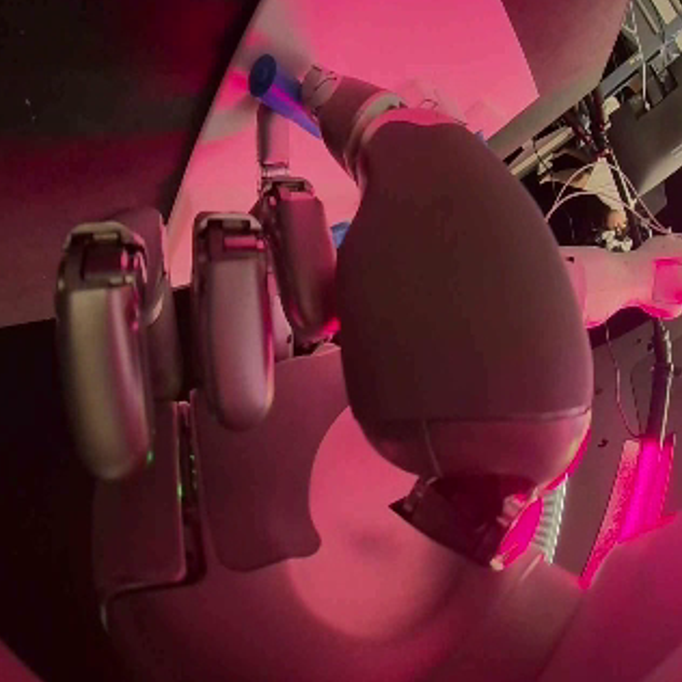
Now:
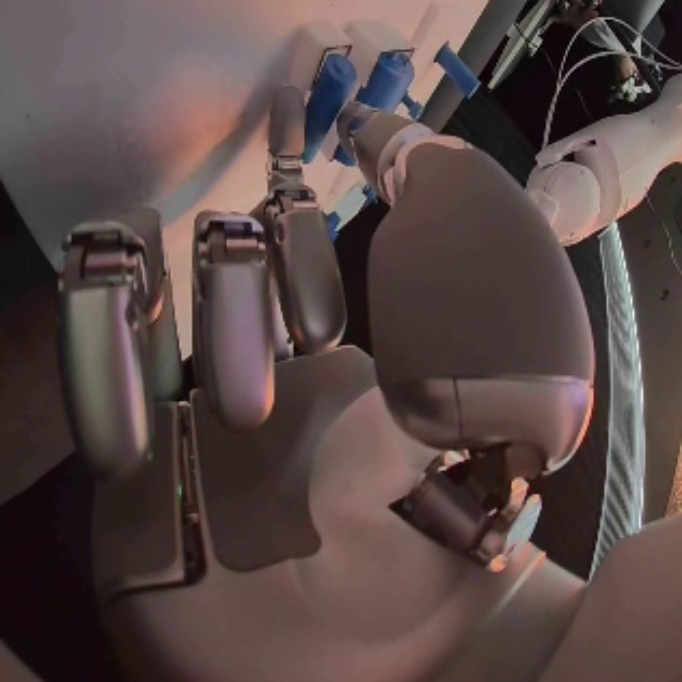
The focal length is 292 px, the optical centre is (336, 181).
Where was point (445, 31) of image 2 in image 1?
[483, 121]
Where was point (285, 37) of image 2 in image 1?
[405, 79]
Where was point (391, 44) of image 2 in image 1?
[456, 114]
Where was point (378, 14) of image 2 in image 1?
[453, 90]
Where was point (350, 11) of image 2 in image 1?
[440, 82]
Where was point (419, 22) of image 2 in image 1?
[471, 107]
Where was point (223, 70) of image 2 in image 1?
[371, 78]
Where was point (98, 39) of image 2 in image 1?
[339, 22]
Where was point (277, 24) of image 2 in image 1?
[406, 69]
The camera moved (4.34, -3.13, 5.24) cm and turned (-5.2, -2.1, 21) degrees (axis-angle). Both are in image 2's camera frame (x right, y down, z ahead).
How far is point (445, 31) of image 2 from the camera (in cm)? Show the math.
In image 1: (483, 121)
Lens distortion: too large to triangulate
Depth ≈ 21.9 cm
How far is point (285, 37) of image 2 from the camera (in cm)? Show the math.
In image 1: (405, 79)
Lens distortion: too large to triangulate
Depth ≈ 10.6 cm
